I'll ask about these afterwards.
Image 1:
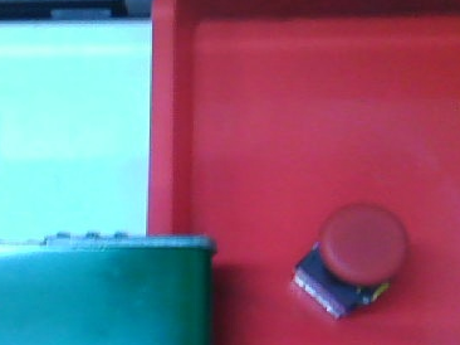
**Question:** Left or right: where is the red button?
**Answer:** Right

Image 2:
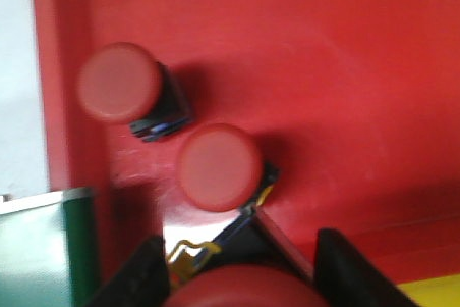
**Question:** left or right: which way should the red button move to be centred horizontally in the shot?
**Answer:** Right

